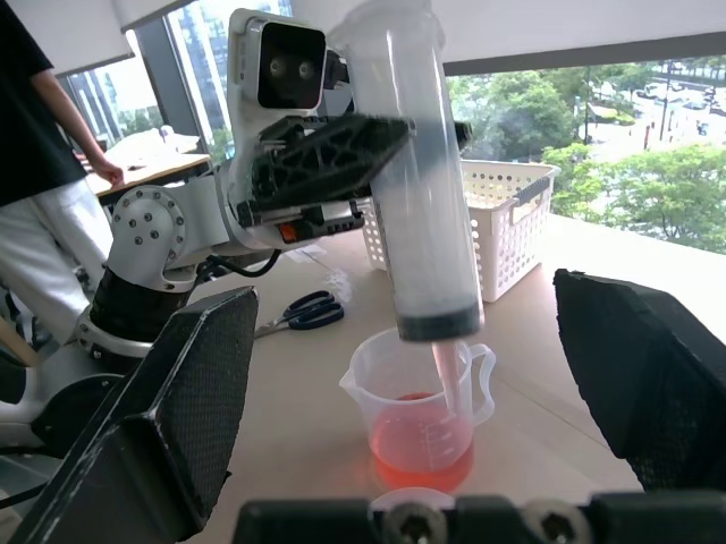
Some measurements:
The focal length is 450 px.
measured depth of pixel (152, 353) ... 7.0 cm
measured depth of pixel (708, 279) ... 52.4 cm
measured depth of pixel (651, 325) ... 6.9 cm
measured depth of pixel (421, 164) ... 18.5 cm
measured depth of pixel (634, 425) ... 7.2 cm
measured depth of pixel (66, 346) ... 32.2 cm
